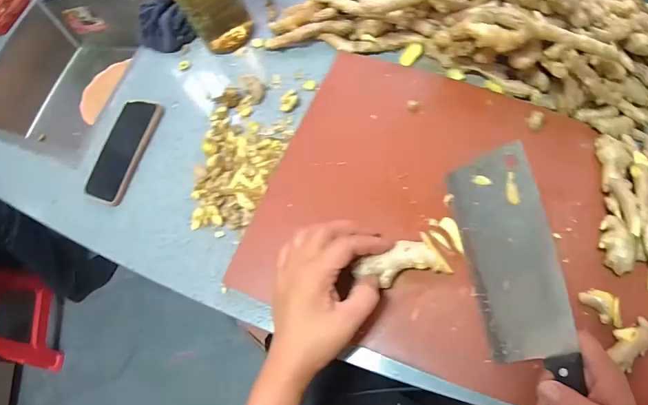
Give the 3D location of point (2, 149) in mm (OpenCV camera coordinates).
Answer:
(-579, -107, 594)

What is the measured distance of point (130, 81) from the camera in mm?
574

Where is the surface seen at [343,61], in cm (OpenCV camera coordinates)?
(2.2, -16.8, 48.4)

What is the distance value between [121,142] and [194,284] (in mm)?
229

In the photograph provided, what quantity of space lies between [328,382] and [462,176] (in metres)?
0.290

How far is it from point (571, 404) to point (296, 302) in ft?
0.765

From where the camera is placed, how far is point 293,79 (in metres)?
0.506

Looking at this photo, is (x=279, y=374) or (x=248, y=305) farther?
(x=248, y=305)

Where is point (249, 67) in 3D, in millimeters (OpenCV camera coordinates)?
(-99, -180, 537)

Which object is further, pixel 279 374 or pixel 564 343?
pixel 279 374

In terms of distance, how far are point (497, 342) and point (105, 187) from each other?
1.578 feet

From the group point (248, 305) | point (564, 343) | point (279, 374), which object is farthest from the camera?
point (248, 305)

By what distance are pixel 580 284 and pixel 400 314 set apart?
17.2cm

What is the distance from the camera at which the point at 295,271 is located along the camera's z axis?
1.160 ft

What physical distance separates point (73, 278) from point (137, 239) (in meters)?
1.048

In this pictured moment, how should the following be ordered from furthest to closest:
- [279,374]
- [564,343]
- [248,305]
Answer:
[248,305], [279,374], [564,343]

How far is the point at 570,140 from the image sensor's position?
1.259 ft

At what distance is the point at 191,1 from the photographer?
44.7cm

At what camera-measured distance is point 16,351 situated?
114.6 centimetres

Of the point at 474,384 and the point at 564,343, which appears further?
the point at 474,384

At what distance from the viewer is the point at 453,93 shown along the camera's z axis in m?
0.440

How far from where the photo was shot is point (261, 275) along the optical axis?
411 mm

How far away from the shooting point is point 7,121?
48.61 inches
